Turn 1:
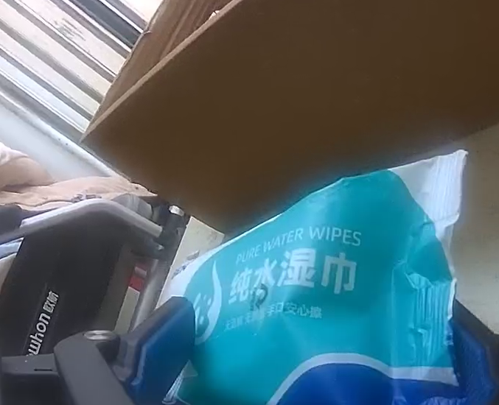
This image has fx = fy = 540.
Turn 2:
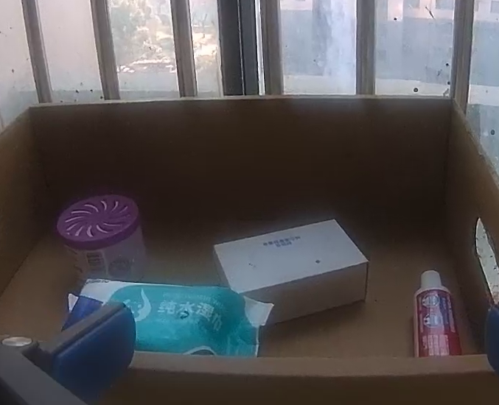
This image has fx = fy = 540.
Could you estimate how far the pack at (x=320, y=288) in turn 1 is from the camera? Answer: It's roughly 0.120 m from the lens.
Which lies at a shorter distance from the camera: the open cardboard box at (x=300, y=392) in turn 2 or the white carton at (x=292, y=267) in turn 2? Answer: The open cardboard box, by the look of it.
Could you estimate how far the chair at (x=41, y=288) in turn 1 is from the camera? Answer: I'd say 0.651 m.
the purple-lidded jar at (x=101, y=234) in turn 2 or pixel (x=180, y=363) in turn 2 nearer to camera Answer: It looks like pixel (x=180, y=363) in turn 2 is nearer.
